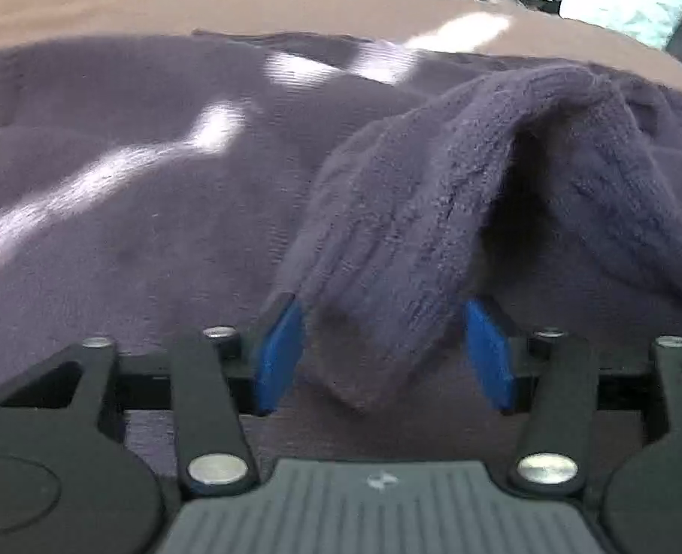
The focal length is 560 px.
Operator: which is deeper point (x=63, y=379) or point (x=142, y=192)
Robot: point (x=142, y=192)
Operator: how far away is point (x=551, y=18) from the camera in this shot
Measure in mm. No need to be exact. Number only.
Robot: 728
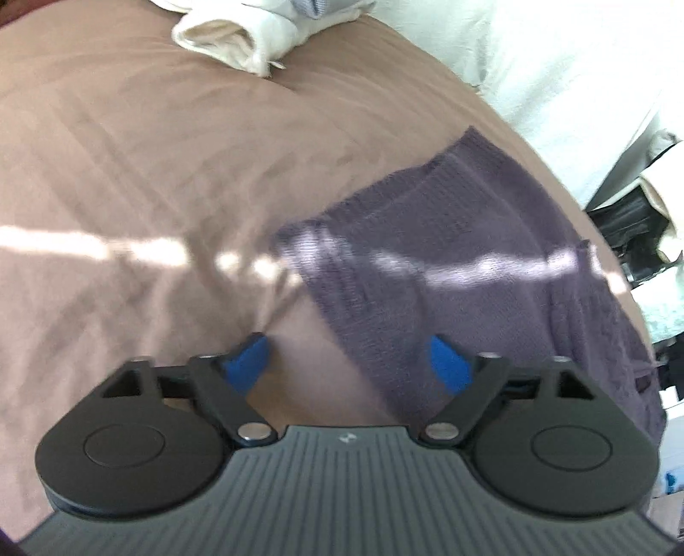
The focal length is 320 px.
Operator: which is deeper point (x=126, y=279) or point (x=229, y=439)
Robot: point (x=126, y=279)
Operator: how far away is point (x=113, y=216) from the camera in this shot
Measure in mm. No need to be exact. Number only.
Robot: 126
